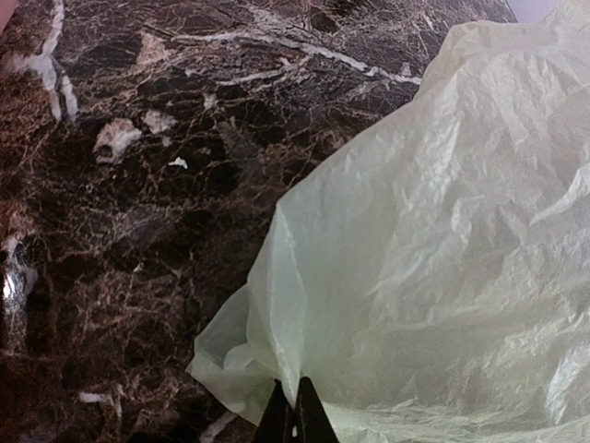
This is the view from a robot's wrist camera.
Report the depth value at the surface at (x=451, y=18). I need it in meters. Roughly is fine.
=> 0.21 meters
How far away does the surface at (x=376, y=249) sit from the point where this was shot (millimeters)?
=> 127 millimeters
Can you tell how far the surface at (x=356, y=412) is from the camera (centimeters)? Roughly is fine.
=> 12 centimeters
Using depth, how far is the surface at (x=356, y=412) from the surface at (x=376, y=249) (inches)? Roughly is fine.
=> 3 inches
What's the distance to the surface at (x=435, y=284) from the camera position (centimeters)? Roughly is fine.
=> 13 centimeters
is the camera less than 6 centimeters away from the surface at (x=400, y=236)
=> No
